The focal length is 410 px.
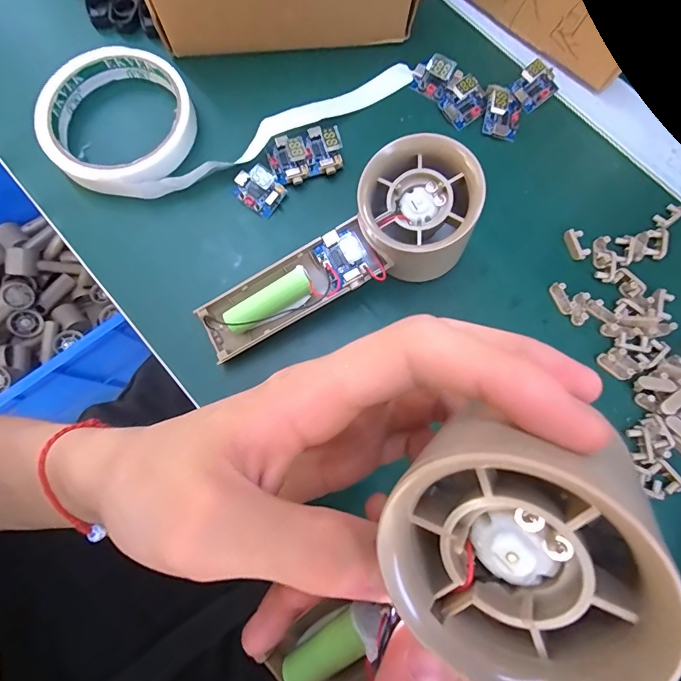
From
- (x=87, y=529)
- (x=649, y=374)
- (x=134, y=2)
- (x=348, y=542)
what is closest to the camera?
(x=348, y=542)

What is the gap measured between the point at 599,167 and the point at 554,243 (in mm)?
64

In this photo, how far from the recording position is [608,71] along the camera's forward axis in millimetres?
256

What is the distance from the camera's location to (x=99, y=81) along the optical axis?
266 mm

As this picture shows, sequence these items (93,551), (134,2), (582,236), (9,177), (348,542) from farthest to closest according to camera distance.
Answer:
(9,177), (93,551), (134,2), (582,236), (348,542)

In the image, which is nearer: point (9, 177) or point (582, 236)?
point (582, 236)

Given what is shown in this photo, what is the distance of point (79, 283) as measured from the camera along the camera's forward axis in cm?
88.1

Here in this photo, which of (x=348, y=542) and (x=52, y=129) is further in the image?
(x=52, y=129)

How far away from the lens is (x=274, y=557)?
0.338 ft

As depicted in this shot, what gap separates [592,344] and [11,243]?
1034 millimetres

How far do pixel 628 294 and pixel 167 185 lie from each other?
11.14 inches

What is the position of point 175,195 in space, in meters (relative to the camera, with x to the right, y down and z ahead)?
(-0.103, -0.090, 0.254)

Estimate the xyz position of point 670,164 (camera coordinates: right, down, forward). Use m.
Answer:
(0.209, -0.112, 0.258)

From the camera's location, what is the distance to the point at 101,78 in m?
0.266

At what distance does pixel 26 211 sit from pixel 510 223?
0.997 m

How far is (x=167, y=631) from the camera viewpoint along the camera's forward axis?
0.994ft

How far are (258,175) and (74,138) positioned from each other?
0.399 ft

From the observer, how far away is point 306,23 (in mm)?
257

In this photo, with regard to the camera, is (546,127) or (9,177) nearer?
(546,127)

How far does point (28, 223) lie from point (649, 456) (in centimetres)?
110.1

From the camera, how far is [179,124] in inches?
9.69

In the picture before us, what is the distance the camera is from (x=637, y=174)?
25.7 centimetres

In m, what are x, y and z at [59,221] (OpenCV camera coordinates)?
(-0.176, -0.074, 0.254)
